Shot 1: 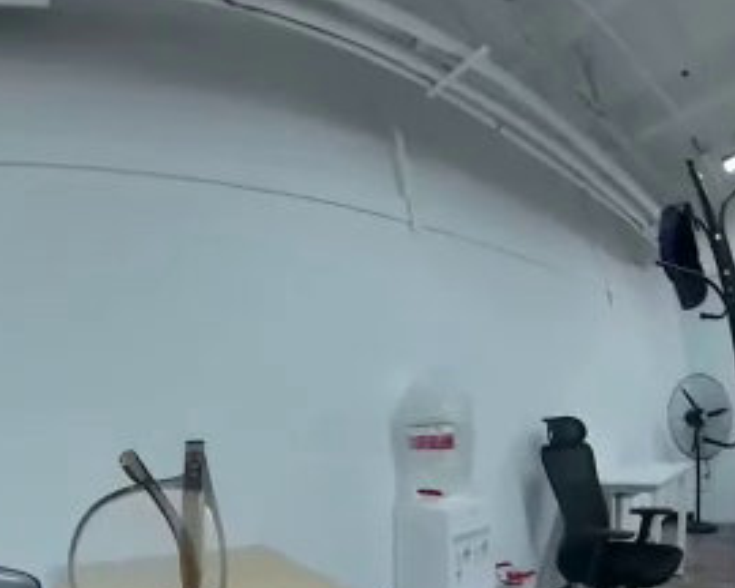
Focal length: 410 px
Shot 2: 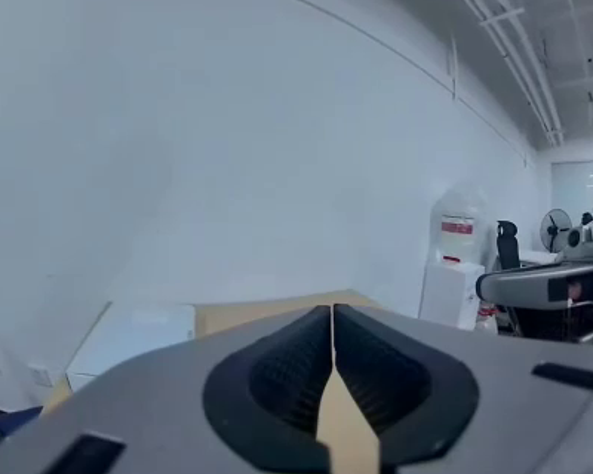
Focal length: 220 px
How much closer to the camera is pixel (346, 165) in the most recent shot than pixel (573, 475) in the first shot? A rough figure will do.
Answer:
1.1 metres
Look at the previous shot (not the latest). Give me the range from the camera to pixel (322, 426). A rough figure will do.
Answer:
1.5 metres
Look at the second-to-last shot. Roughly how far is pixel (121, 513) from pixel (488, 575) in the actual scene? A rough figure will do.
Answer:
1.4 metres
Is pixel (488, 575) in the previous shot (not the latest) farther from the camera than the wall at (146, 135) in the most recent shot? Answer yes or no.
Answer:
yes
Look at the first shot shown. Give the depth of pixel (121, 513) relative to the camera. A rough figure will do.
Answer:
0.9 metres
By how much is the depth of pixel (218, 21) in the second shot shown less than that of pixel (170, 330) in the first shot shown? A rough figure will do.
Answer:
0.6 metres
